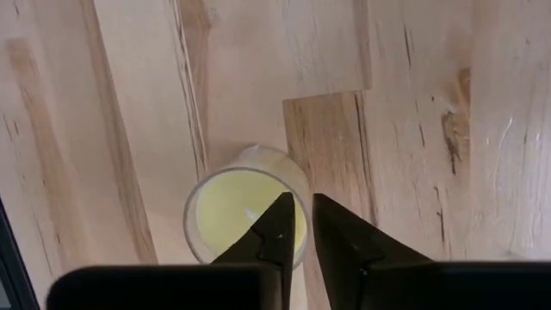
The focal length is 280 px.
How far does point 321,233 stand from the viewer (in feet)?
0.297

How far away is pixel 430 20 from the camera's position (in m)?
0.125

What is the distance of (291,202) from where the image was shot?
95mm

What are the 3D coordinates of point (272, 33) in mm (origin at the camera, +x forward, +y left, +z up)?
(135, 4, 60)

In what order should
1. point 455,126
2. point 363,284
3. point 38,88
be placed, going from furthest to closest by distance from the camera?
point 38,88 > point 455,126 > point 363,284

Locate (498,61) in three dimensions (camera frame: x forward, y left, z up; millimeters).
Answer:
(125, -99, 43)

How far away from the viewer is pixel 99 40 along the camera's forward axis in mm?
146

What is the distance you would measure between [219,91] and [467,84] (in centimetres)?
11.9

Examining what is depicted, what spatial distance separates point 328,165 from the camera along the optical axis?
0.145 meters

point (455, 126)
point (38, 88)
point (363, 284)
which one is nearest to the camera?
point (363, 284)

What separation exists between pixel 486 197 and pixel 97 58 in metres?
0.215

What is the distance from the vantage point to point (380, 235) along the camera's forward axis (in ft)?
0.229

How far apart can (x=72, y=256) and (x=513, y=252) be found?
0.845 ft

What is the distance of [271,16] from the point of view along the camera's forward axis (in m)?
0.133

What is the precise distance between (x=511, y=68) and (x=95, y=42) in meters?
0.205

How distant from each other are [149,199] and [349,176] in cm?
11.5

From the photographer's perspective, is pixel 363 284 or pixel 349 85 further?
pixel 349 85

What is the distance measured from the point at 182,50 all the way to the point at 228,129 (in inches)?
1.82

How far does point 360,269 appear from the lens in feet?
0.200

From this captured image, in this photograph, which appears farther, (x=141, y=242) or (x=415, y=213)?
(x=141, y=242)

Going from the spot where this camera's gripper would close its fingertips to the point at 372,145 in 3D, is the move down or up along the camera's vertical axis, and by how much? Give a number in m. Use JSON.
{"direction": "up", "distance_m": 0.024}

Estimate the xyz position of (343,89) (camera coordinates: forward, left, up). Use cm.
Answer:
(13.6, -3.0, 3.3)

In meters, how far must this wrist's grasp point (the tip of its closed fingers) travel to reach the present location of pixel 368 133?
0.054

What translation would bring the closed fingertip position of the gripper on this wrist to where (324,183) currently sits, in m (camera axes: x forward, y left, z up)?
(0.038, -0.012, 0.004)

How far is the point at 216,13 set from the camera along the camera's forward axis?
13.6cm

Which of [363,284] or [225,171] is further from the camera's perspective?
[225,171]

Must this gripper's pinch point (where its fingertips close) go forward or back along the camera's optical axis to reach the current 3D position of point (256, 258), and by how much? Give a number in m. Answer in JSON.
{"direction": "back", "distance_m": 0.050}
